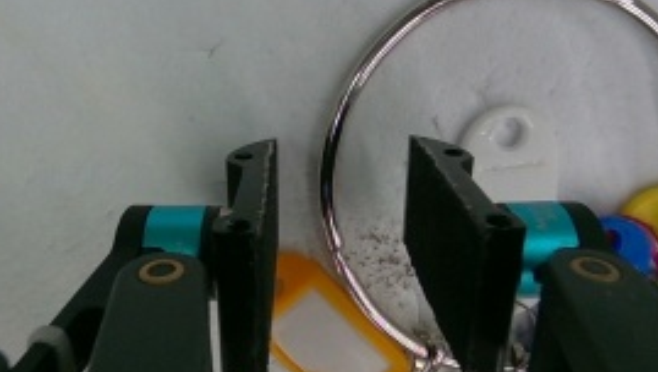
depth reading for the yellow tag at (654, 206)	12.5 cm
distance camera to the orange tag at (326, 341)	12.3 cm
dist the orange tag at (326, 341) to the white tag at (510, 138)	6.1 cm
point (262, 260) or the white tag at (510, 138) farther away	The white tag at (510, 138)
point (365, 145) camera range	11.3 cm
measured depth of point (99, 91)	10.0 cm
